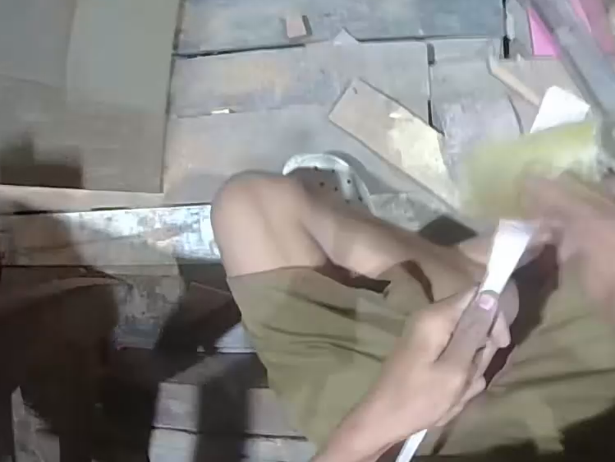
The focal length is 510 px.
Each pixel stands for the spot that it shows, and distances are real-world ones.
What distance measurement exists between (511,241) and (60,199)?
0.706 metres

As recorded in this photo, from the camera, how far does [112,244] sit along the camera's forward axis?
30.26 inches

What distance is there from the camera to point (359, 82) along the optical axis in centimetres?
68.3

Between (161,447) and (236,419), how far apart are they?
137 mm

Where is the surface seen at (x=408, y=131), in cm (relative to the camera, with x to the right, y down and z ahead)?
(13.8, -13.6, 67.7)

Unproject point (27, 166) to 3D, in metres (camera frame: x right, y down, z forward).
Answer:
(-0.346, -0.067, 0.545)

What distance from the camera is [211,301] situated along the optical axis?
74.9 cm

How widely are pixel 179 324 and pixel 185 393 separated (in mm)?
142

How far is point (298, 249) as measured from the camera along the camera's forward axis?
0.505 m

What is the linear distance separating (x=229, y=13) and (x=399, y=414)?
2.092ft

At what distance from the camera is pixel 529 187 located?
30.8 cm

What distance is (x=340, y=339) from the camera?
0.479 meters

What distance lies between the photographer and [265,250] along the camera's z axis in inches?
19.79

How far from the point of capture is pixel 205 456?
64.6cm

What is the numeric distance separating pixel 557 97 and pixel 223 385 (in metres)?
0.519

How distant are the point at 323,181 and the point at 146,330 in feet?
1.246

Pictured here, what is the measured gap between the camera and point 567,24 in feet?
2.010

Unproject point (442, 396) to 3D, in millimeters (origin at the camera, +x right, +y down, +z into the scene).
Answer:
(81, 106, 298)
